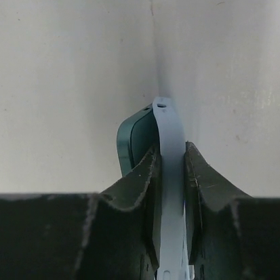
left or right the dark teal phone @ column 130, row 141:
left
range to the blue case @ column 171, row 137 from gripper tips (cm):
1
